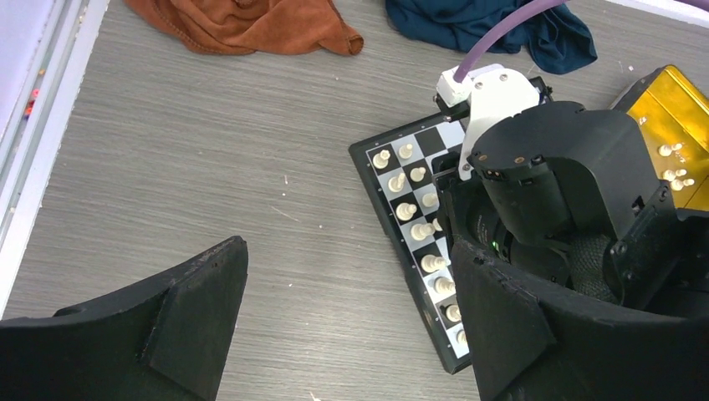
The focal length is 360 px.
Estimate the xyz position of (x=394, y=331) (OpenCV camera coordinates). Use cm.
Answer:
(4.5, 14.5, 40.7)

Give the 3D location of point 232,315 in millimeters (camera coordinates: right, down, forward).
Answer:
(-44, 41, 130)

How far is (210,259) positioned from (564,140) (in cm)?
15.0

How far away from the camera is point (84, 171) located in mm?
386

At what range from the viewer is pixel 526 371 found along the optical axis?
84 millimetres

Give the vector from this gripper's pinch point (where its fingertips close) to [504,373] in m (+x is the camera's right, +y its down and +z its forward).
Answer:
(0.043, 0.028, -0.054)

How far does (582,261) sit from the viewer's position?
169 millimetres

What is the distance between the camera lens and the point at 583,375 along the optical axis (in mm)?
64

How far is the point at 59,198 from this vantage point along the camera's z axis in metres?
0.38

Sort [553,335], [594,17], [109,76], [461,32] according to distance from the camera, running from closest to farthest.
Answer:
[553,335]
[109,76]
[461,32]
[594,17]

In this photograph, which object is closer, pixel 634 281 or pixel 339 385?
pixel 634 281

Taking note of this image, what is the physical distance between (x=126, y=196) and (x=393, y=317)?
1.056 ft

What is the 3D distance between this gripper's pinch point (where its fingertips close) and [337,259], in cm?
26.7

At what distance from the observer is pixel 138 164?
0.40 metres

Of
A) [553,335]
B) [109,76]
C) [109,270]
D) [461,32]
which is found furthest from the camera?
[461,32]

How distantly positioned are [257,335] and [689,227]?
1.190 feet

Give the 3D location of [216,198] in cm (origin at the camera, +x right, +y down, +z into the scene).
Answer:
(-15.3, -0.5, 40.3)

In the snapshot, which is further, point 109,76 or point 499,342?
point 109,76

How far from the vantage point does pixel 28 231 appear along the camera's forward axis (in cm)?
36.7

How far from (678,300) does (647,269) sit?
0.02m

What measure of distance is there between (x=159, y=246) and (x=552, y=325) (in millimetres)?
399

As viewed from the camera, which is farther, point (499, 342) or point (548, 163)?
point (548, 163)

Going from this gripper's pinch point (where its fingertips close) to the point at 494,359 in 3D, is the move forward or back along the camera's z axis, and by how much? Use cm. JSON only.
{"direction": "back", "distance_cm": 4.7}

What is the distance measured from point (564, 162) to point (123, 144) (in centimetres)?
42.6

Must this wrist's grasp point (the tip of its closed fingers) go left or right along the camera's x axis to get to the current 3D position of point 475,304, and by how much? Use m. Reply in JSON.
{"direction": "right", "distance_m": 0.042}

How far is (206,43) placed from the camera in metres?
0.42

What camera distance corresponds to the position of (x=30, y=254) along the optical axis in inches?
14.32
